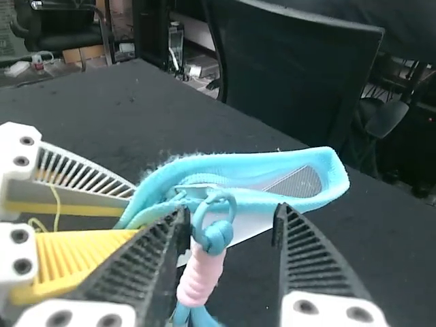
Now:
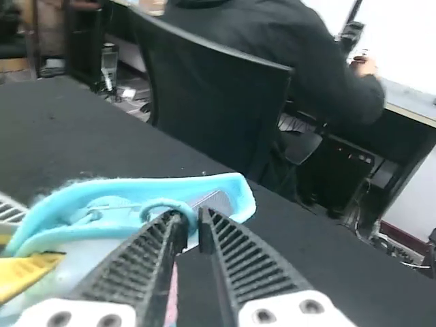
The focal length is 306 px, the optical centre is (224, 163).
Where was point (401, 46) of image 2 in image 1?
out of view
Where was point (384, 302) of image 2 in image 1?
out of view
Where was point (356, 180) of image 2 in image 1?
out of view
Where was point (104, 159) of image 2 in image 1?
[180, 137]
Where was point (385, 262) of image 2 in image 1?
out of view
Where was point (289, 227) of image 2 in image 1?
[376, 207]
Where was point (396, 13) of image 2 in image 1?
out of view
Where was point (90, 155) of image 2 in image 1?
[167, 134]
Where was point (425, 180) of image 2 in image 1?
out of view
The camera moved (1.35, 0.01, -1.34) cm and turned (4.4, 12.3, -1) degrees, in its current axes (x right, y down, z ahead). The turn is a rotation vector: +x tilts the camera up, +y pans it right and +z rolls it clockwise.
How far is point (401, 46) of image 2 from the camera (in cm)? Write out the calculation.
Match in image 1: out of view, so can't triangulate
Depth ≈ 117.3 cm
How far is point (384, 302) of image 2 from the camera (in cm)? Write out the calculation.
Match in image 1: out of view, so can't triangulate
Depth ≈ 36.4 cm
